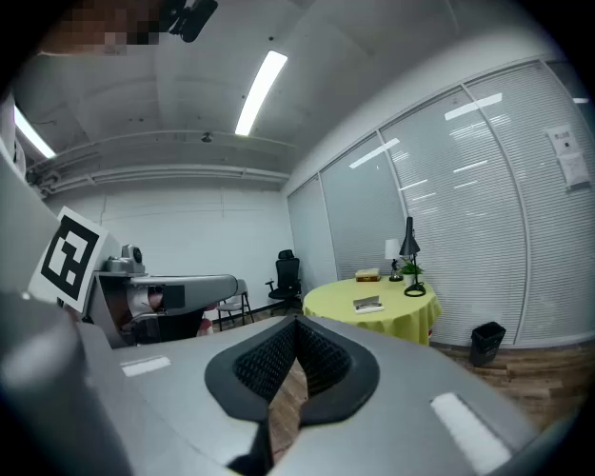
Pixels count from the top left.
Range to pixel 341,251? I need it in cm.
195.7 centimeters.
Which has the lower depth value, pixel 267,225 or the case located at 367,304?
Going with the case located at 367,304.
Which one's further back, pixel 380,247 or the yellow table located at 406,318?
Probably pixel 380,247.
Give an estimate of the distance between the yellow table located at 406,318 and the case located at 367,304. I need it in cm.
Estimated: 23.3 centimeters.
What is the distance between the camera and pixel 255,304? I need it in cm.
Roughly 252.8 centimeters.
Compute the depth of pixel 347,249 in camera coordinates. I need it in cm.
Looks like 187.5 centimeters.
